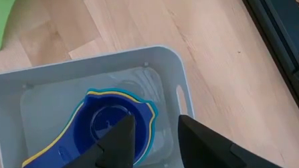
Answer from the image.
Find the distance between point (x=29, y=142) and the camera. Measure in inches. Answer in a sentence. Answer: Measured from the camera, point (x=29, y=142) is 10 inches away.
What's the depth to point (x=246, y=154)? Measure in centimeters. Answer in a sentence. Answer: The estimated depth of point (x=246, y=154) from the camera is 7 centimeters.
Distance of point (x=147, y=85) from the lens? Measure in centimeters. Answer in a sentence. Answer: The depth of point (x=147, y=85) is 28 centimeters.
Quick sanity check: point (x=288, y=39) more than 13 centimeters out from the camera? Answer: Yes.
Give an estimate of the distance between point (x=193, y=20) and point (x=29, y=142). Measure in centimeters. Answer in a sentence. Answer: The actual distance between point (x=193, y=20) and point (x=29, y=142) is close to 26 centimeters.
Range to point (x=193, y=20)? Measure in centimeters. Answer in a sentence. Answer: Seen from the camera, point (x=193, y=20) lies at a depth of 29 centimeters.
